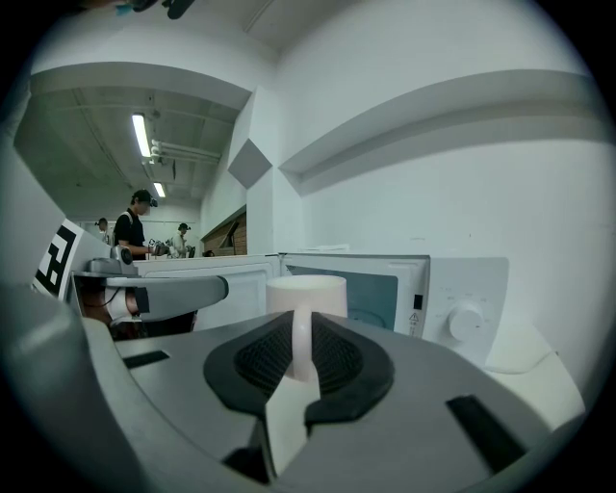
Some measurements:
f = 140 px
depth to the white cup located at (x=305, y=293): 4 inches
point (x=319, y=142) camera distance: 22 inches
direct distance point (x=196, y=187)–the white cup located at (x=305, y=293): 215 inches
farther object (point (x=196, y=187) | point (x=379, y=119)): point (x=196, y=187)
point (x=310, y=147) distance from lens: 24 inches
